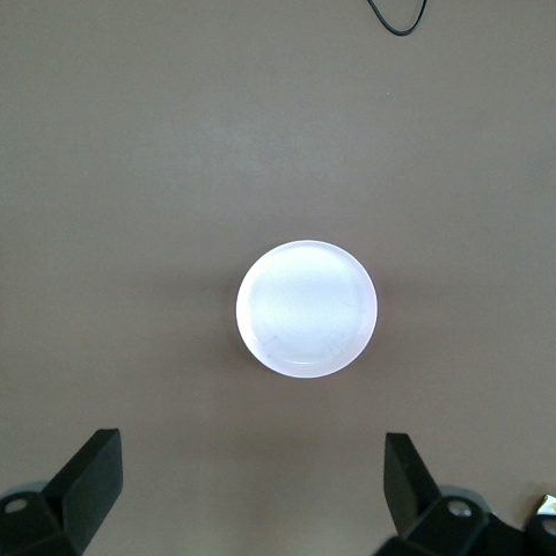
the pink-white plate at 307,308 width (real): 184 millimeters
the pink-white plate at 307,308 camera depth: 602 millimeters
